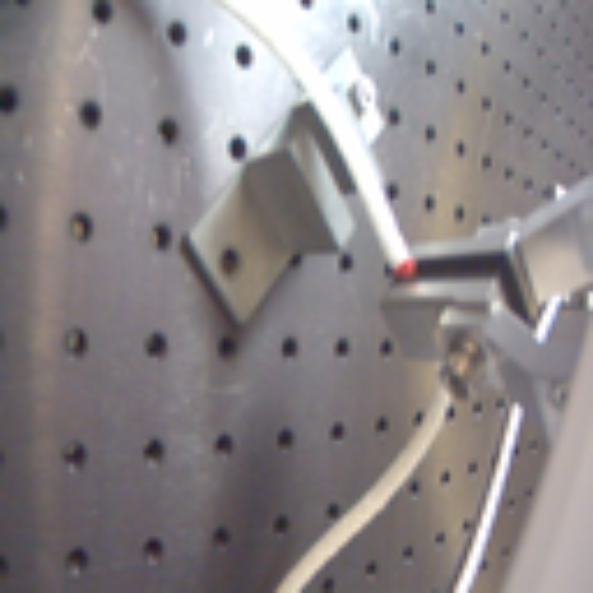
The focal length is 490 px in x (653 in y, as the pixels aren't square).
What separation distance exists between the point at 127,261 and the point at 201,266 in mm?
24

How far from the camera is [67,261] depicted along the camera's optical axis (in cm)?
12.7

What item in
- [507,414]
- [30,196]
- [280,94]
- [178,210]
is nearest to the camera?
[30,196]

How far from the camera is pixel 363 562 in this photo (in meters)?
0.201

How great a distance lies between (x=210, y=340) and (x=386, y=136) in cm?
10.1

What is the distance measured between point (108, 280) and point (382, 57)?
13.3 centimetres

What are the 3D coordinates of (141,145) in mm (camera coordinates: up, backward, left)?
(35, -138, 48)

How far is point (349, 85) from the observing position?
7.02 inches

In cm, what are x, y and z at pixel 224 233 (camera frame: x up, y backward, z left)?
(1.6, -15.3, 2.4)

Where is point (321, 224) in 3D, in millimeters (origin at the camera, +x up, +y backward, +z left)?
(17, -147, -6)

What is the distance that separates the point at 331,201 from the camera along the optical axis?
14.5 centimetres

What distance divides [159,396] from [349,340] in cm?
7.8

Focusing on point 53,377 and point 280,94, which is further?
point 280,94

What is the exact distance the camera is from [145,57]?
0.451 ft

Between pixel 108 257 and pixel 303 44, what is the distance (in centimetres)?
9.3

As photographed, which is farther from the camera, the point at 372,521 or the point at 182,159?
the point at 372,521

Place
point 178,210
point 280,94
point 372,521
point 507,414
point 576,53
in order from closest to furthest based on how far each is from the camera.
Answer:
1. point 178,210
2. point 280,94
3. point 372,521
4. point 507,414
5. point 576,53

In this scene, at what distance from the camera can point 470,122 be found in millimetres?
238

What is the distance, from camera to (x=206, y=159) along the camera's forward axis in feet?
0.498

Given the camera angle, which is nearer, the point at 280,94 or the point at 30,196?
the point at 30,196

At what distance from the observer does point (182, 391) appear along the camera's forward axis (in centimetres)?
15.0

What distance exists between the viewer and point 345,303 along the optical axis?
0.189 meters

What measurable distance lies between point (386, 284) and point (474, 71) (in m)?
0.112
